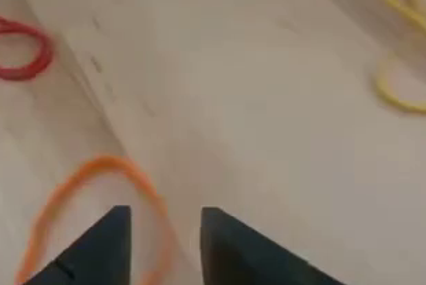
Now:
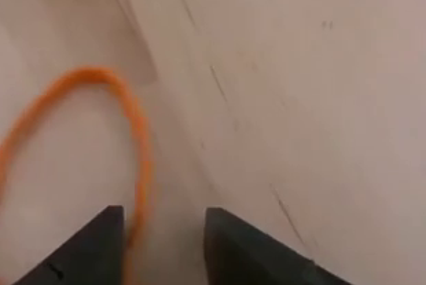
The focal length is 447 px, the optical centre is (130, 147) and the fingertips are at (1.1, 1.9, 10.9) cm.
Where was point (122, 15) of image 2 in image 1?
[100, 121]
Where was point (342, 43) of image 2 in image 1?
[270, 118]
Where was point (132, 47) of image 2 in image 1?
[112, 145]
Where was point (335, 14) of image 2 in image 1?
[263, 98]
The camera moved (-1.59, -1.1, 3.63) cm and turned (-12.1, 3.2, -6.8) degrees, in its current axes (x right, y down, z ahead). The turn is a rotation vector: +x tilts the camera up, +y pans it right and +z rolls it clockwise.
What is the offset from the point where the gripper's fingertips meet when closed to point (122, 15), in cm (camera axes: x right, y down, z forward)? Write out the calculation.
Same point in image 1: (100, 121)
Lens distortion: small
With the camera's turn undone = (100, 121) rotated by (12.1, -3.2, 6.8) degrees = (82, 18)
Shift in x = 82 - 122 = -40 px
Pixels from centre = 82 - 130 = -48 px
Depth = (focal length * move right - pixels from centre * move ahead) / shift = (447 * (-1.59) - (-48) * 3.63) / (-40) = (-710.73 - (-174.24)) / (-40) = -536.49 / (-40) = 13.4 cm
Right of the camera = (x - centre x) * depth / focal length = (122 - 130) * 13.4 / 447 = -0.2 cm
Down from the camera = (y - centre y) * depth / focal length = (15 - 147) * 13.4 / 447 = -4.0 cm
Offset = (right, down, depth) - fingertips = (-0.2, -4.0, 13.4) - (1.1, 1.9, 10.9) = (-1.3, -5.9, 2.5) cm
Would the fingertips close on that exact spot? no
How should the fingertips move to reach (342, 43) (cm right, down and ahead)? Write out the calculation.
Same point in image 1: (270, 118)
Lens distortion: small
With the camera's turn undone = (270, 118) rotated by (12.1, -3.2, 6.8) degrees = (255, 38)
Shift in x = 255 - 342 = -87 px
Pixels from centre = 255 - 130 = 125 px
Depth = (focal length * move right - pixels from centre * move ahead) / shift = (447 * (-1.59) - 125 * 3.63) / (-87) = (-710.73 - 453.75) / (-87) = -1164.48 / (-87) = 13.4 cm
Right of the camera = (x - centre x) * depth / focal length = (342 - 130) * 13.4 / 447 = 6.4 cm
Down from the camera = (y - centre y) * depth / focal length = (43 - 147) * 13.4 / 447 = -3.1 cm
Offset = (right, down, depth) - fingertips = (6.4, -3.1, 13.4) - (1.1, 1.9, 10.9) = (5.3, -5.0, 2.5) cm
Would the fingertips close on that exact spot? no
